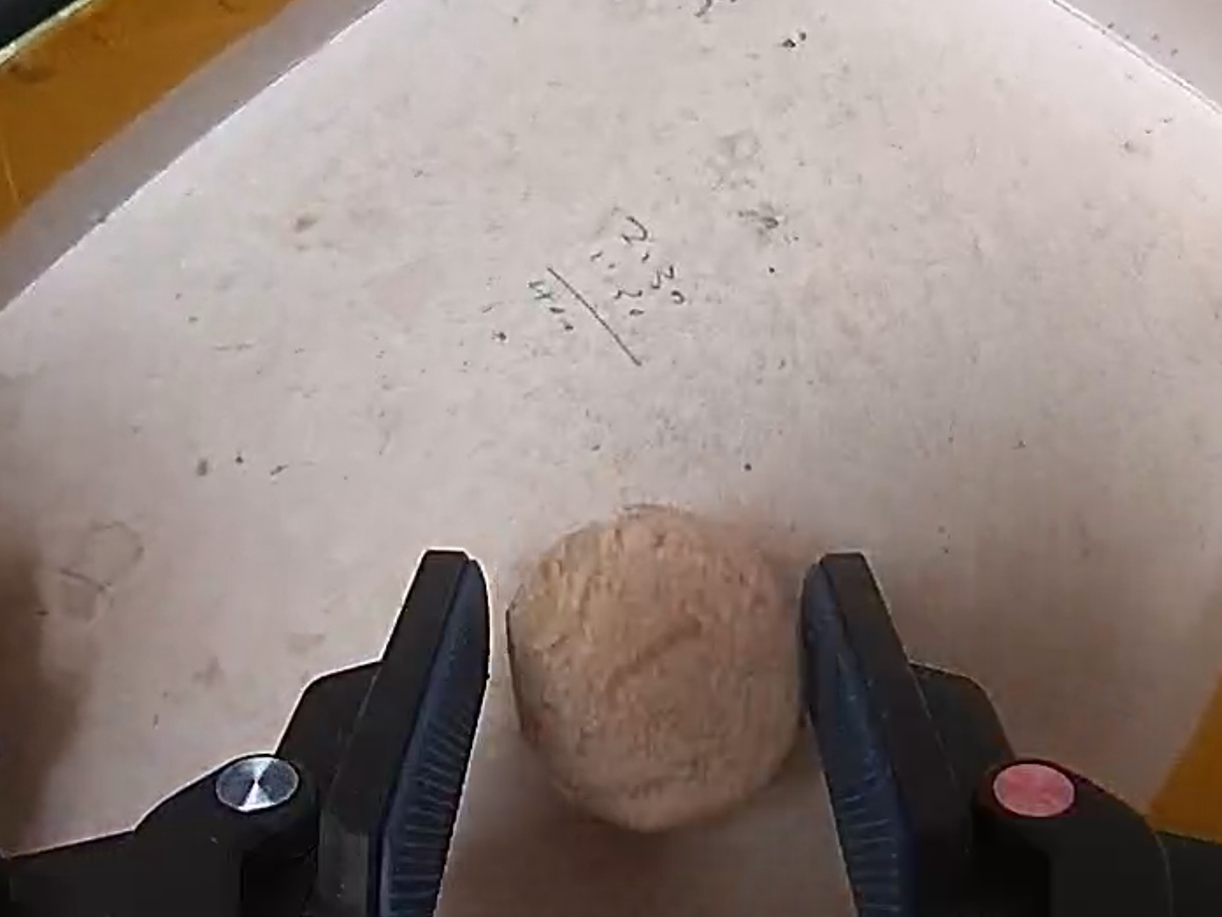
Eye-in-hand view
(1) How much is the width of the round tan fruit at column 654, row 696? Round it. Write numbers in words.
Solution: three centimetres
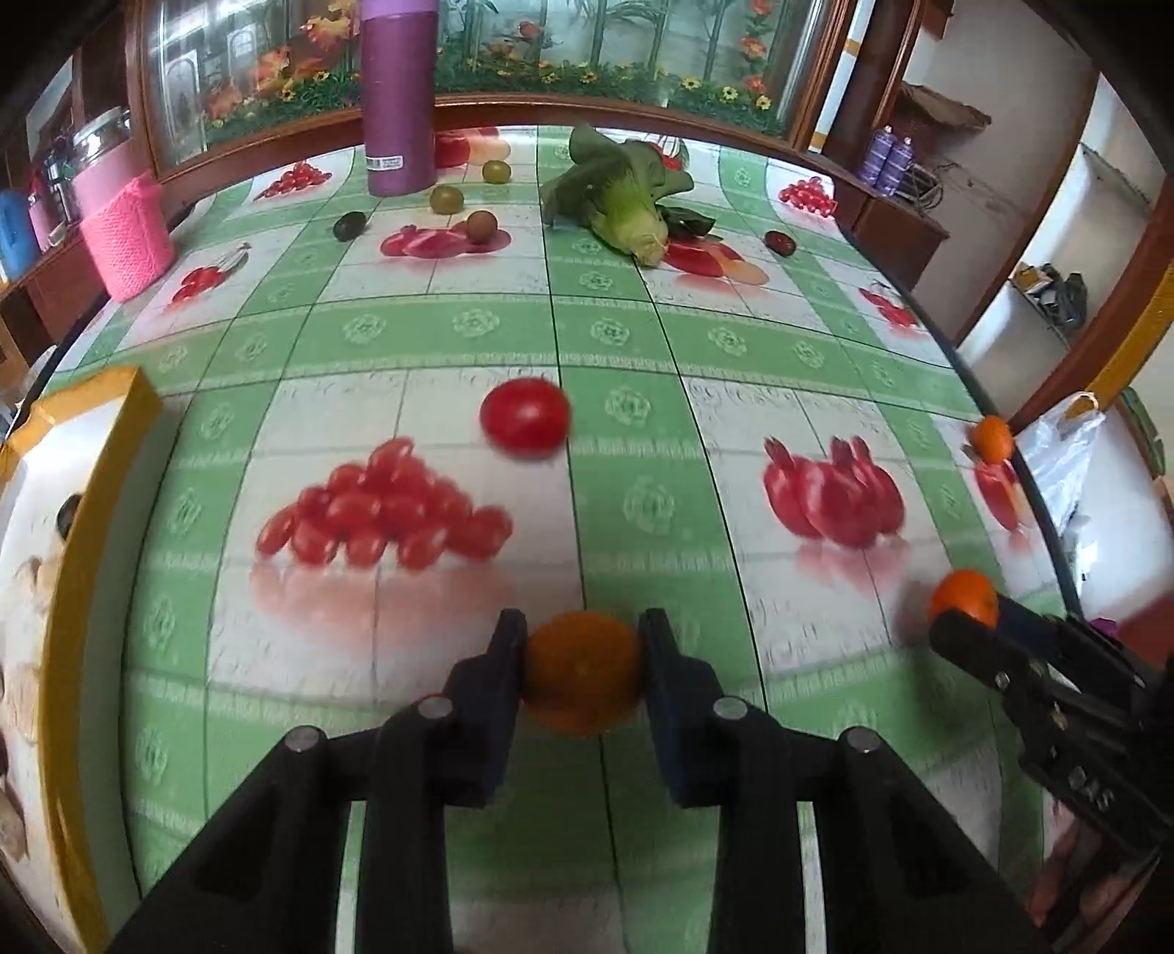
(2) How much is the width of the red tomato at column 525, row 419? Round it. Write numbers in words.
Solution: three centimetres
